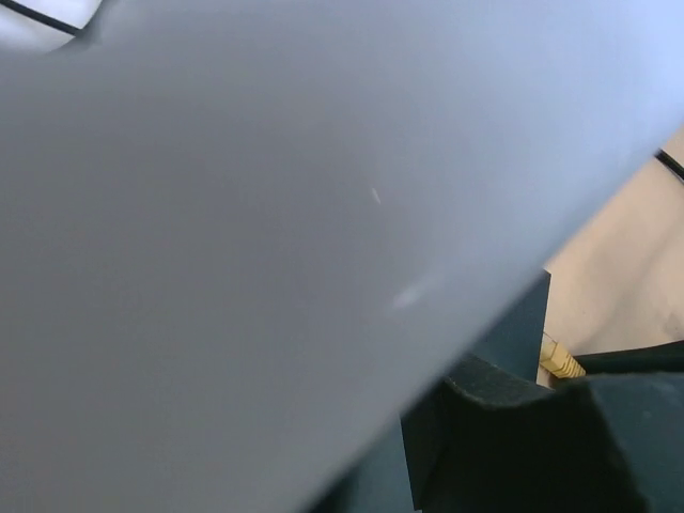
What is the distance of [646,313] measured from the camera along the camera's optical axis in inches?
11.39

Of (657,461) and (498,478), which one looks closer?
(657,461)

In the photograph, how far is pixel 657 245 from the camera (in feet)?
1.054

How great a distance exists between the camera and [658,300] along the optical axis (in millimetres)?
301

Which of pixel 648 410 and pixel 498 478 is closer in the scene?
pixel 648 410

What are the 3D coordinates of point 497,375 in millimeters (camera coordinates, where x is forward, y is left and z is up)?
(80, -29, -22)

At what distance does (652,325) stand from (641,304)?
17 millimetres

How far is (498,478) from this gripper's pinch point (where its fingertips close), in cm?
10.1

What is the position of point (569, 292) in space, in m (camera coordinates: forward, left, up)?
(0.255, -0.137, -0.018)

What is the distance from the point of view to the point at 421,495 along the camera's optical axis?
88 millimetres

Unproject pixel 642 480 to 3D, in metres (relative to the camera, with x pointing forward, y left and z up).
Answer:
(0.030, -0.021, -0.016)

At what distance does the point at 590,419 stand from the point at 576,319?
0.822 ft

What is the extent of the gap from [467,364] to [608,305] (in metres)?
0.235

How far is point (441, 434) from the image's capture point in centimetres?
6.8

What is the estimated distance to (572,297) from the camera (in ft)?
0.836

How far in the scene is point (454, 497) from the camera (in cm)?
6.9

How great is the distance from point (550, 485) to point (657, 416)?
13 millimetres

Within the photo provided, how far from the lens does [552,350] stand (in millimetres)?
222

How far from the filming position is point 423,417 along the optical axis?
3.25 inches

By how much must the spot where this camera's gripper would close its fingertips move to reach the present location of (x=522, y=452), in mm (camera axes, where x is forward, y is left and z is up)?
(-103, -25, -5)
